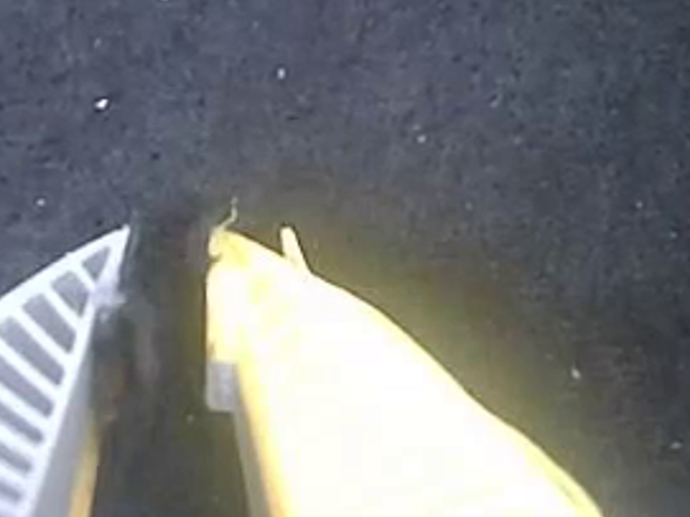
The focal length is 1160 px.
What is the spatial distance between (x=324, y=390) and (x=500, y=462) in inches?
0.65

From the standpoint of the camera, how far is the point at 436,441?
0.096 meters

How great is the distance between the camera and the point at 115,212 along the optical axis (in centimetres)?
12.4

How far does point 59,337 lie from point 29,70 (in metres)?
0.030

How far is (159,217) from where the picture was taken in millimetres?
125

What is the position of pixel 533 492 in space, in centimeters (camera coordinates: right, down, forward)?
(1.4, 1.7, 9.1)

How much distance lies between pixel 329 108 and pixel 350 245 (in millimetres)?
15

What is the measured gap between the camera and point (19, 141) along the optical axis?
121 millimetres

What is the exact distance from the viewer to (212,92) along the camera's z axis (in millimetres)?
123

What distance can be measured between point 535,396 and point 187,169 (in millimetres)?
47

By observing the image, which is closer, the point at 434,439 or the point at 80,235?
the point at 434,439

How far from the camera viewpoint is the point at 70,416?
100 mm

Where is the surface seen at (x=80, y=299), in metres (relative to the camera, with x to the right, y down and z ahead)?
(-0.026, 0.004, 0.113)

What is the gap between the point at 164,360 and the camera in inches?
5.01

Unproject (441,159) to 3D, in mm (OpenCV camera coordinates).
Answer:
(11, -11, 128)

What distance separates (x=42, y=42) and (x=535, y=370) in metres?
0.066

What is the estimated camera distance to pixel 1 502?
8.9 centimetres

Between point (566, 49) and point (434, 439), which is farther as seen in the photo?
point (566, 49)

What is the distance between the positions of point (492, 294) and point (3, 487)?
2.41 inches

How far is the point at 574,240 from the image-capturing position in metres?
0.132

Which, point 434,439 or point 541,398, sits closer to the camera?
point 434,439
